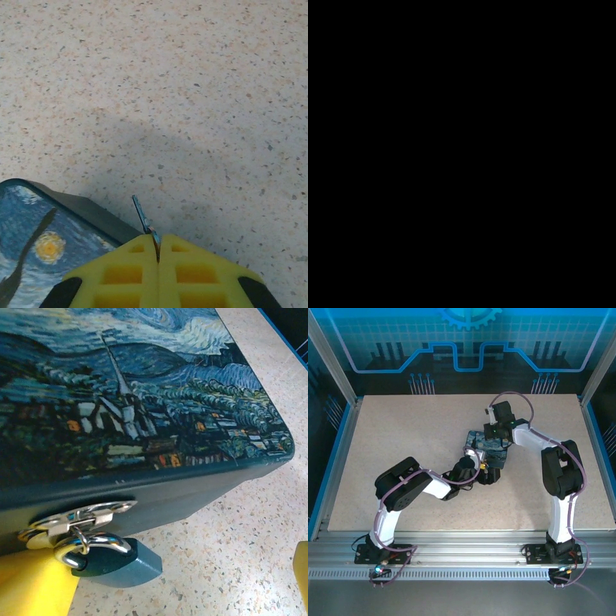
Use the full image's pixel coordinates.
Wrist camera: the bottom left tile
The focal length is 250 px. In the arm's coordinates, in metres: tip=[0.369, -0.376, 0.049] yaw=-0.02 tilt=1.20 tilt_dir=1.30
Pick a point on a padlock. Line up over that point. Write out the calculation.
Padlock: pixel (115, 564)
Where the gripper would land: (143, 573)
Offset right in the picture ≈ -0.026 m
Offset up in the picture ≈ -0.008 m, ignoring height (the point only appears above the landing spot because of the viewpoint)
Picture right, in the arm's axes = (cos(yaw), sin(yaw)) = (cos(-0.02), sin(-0.02)) = (1.000, -0.020)
Picture up, in the arm's axes = (-sin(yaw), cos(yaw)) = (0.020, 1.000)
Move = offset right × picture right + offset up × picture up = -0.026 × (1.000, -0.020) + (-0.008) × (0.020, 1.000) = (-0.026, -0.007) m
Target = tip + move = (0.369, -0.376) + (-0.026, -0.007) = (0.343, -0.383) m
Distance to move = √((-0.026)² + (-0.007)²) = 0.027 m
Lined up before the move (within 0.02 m)? 0.027 ≥ 0.02, so no
